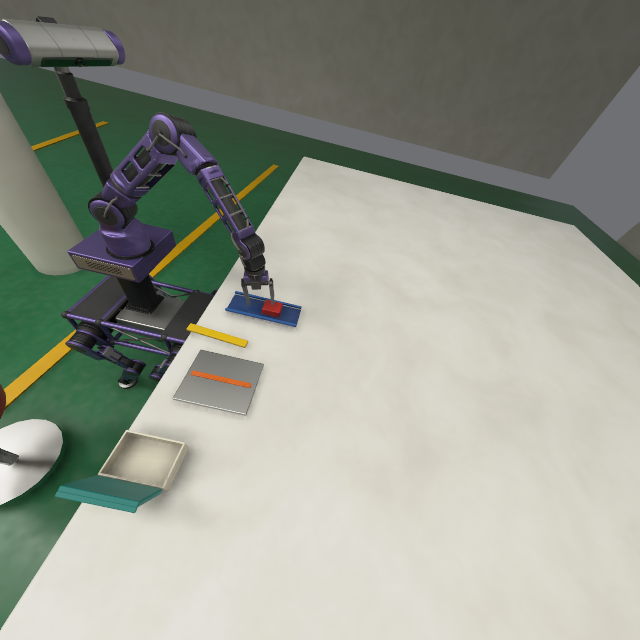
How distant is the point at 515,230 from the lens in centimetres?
205.9

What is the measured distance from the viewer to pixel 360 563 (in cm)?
59.1

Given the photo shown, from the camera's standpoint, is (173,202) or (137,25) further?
(137,25)

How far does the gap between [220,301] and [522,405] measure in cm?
122.3

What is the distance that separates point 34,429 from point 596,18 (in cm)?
979.8

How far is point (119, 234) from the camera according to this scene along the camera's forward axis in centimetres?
89.1

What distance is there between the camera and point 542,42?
5.18 meters

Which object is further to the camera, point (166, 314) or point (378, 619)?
point (166, 314)

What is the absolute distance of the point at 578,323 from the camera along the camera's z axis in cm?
137.1

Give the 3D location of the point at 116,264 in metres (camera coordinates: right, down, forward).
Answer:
(-0.737, -0.201, 0.930)

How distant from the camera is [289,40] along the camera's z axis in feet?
18.66

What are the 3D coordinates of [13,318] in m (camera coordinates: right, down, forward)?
(-1.970, -0.010, 1.651)

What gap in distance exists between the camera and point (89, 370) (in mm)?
1524

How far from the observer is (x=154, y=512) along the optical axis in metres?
0.59

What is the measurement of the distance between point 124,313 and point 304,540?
47.50 inches

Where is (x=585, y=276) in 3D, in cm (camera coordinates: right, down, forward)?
(180.7, -29.6, 174.8)

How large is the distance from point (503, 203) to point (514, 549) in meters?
5.87

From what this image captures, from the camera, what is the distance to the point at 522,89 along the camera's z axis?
18.695 ft

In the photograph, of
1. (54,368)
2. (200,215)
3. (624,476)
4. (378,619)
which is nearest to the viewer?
(378,619)

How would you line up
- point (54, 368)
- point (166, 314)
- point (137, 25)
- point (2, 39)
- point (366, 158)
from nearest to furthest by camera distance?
point (2, 39) < point (166, 314) < point (54, 368) < point (366, 158) < point (137, 25)

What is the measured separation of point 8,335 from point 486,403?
260.4 centimetres

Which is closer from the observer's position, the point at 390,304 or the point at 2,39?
the point at 2,39

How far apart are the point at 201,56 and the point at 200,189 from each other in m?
5.65
